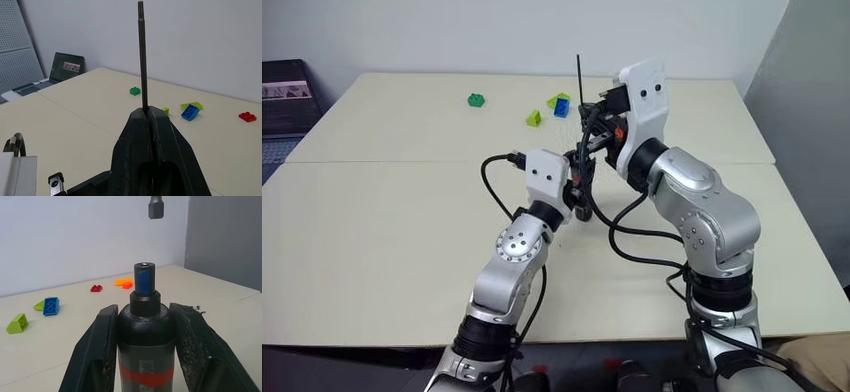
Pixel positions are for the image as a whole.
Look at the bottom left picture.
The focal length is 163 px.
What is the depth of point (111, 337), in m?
0.071
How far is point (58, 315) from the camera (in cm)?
39.9
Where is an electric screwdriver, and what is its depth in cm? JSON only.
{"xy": [144, 331], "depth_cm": 7.9}
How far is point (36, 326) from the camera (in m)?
0.358
